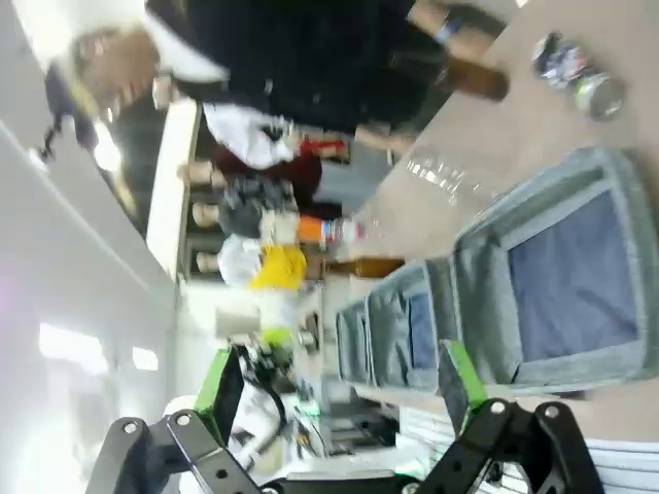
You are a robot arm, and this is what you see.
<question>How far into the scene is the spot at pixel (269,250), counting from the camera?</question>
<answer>The spot at pixel (269,250) sits about 363.4 cm away.</answer>
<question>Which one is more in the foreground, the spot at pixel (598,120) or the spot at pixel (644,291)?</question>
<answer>That's the spot at pixel (644,291).</answer>
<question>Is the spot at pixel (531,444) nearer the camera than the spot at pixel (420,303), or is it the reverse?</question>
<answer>Should be the spot at pixel (531,444).</answer>
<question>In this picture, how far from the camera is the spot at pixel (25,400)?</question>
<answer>I'd estimate 161.6 cm.</answer>
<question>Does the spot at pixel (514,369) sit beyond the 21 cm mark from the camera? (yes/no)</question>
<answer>Yes</answer>
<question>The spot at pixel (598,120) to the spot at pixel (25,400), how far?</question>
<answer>276.5 cm</answer>
